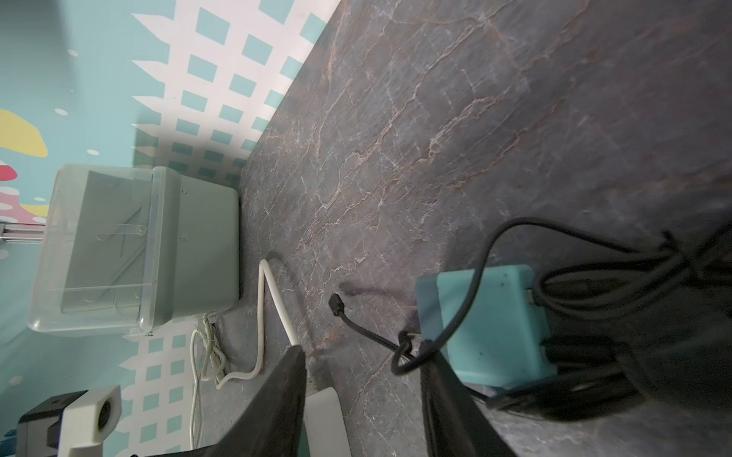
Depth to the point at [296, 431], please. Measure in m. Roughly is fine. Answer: Approximately 0.08 m
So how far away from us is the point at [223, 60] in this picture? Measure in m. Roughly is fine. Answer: Approximately 0.34 m
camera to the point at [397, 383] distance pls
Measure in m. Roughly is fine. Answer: Approximately 0.16 m
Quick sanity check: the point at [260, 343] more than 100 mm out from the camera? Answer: Yes
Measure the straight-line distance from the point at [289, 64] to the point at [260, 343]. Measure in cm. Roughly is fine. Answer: Approximately 35 cm
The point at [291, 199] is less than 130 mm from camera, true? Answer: No
